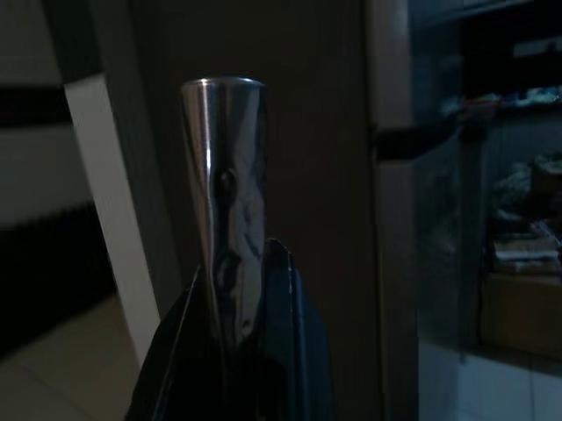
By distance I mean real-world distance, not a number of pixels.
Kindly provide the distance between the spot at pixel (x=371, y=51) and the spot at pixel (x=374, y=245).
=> approximately 28.6 cm
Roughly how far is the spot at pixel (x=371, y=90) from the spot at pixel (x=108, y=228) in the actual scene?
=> approximately 64.5 cm
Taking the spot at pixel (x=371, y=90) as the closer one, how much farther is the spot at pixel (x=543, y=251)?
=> approximately 83.0 cm
